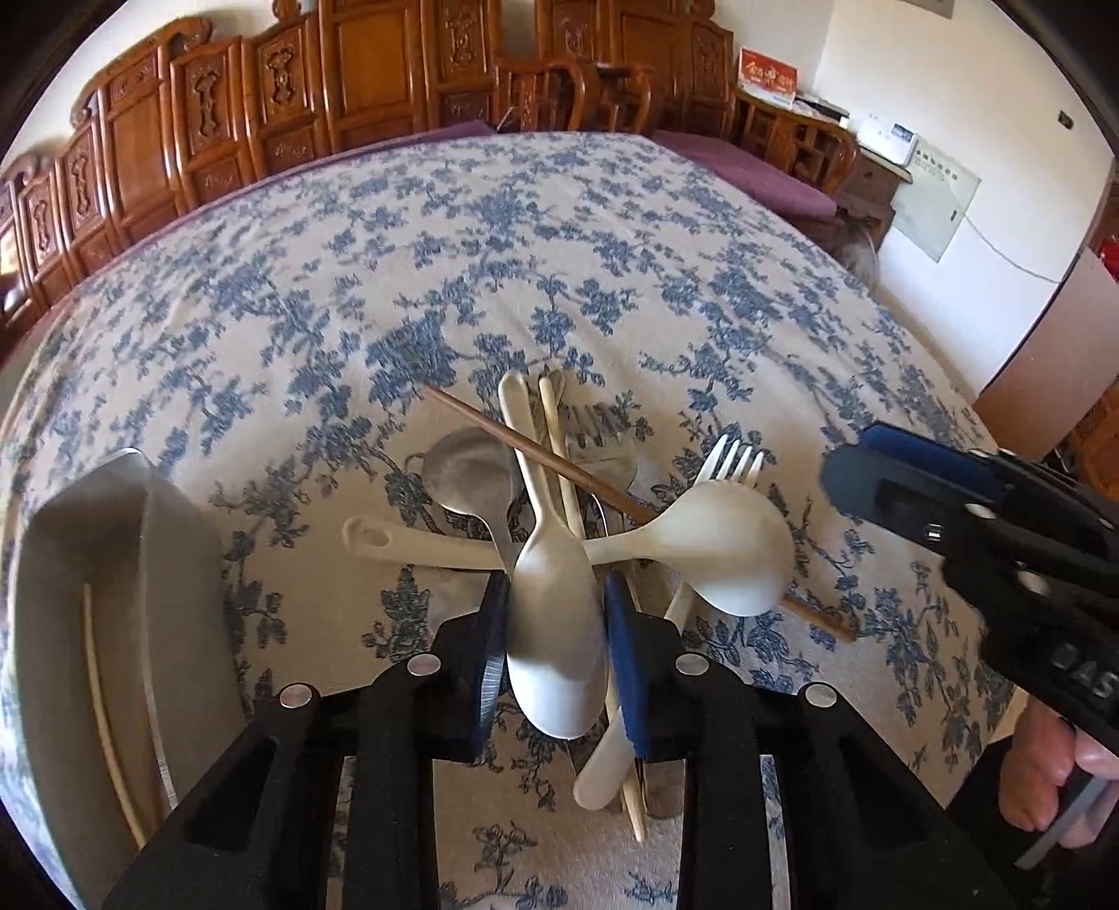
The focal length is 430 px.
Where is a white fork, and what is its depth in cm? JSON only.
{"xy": [600, 778], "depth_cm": 11.0}
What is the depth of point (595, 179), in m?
0.377
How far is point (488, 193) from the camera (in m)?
0.335
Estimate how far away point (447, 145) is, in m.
0.437
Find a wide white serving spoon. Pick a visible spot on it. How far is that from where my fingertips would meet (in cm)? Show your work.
Where the fingertips would meet: pixel (558, 588), depth ~ 13.1 cm
Wide white serving spoon: pixel (553, 630), depth ~ 10.9 cm
Forward = object depth - fingertip depth = 10.9 - 13.1 = -2.2 cm
Right of the fingertips ~ -0.1 cm
Down from the fingertips ~ 0.6 cm
Straight-line distance = sqrt(forward**2 + right**2 + down**2) = sqrt((-2.2)**2 + (-0.1)**2 + 0.6**2) = 2.3 cm
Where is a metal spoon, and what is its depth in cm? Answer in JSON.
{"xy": [472, 475], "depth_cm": 17.3}
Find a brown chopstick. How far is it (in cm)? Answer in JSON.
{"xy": [510, 437], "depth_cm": 17.3}
